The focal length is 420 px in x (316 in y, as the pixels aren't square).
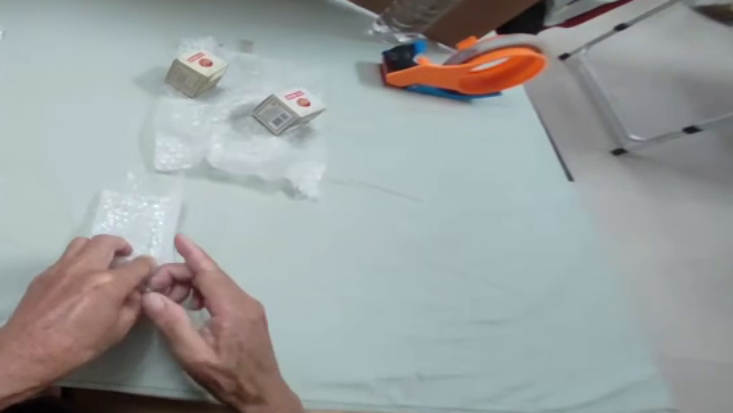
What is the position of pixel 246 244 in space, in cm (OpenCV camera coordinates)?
(-9.0, 4.8, 41.6)

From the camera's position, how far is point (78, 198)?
336 millimetres

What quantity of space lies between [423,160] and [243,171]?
0.754 ft

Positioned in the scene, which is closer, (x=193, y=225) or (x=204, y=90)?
(x=193, y=225)

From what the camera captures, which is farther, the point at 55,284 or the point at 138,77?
the point at 138,77

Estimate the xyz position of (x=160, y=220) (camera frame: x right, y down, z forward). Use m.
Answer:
(-0.155, 0.018, 0.363)

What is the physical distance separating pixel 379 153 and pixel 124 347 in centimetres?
40.2

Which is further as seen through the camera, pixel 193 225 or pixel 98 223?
pixel 193 225

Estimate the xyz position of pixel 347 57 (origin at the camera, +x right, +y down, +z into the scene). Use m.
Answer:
(-0.015, -0.262, 0.659)

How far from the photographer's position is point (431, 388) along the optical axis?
46.1cm

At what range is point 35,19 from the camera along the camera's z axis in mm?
401

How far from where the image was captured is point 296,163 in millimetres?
496

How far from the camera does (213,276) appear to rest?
28.1cm

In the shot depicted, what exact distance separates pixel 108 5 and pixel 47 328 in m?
0.54

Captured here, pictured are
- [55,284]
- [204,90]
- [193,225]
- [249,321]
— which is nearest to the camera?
[55,284]

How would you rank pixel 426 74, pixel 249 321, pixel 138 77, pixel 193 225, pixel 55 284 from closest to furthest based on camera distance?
1. pixel 55 284
2. pixel 249 321
3. pixel 193 225
4. pixel 138 77
5. pixel 426 74

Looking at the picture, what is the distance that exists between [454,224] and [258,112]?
24.9 centimetres

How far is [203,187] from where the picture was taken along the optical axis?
430mm

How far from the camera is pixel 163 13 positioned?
20.67 inches

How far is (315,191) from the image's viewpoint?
1.618ft

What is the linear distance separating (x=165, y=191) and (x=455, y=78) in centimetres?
42.7

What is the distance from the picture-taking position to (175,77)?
45.9 centimetres

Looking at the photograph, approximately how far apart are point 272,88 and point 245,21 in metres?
0.16
